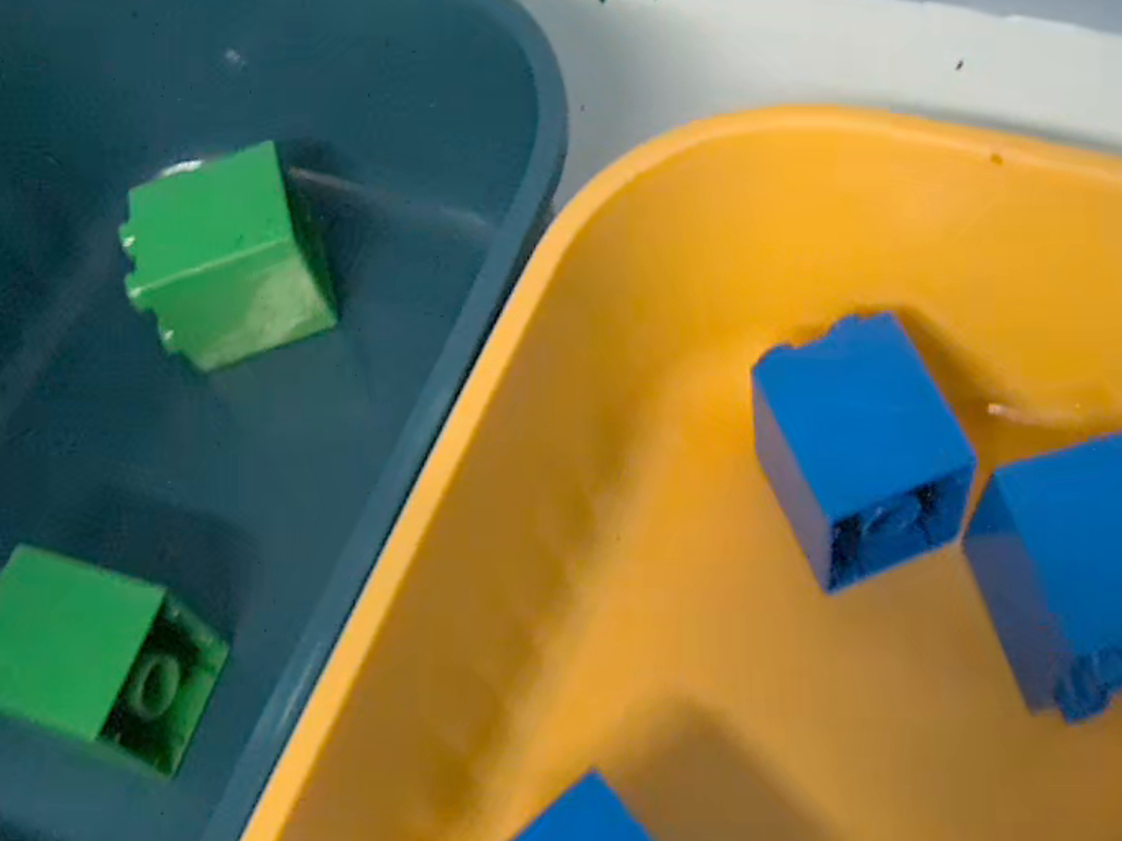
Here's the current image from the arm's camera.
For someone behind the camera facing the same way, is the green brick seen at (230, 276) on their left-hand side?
yes
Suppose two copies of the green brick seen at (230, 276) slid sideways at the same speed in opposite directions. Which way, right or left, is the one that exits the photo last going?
right
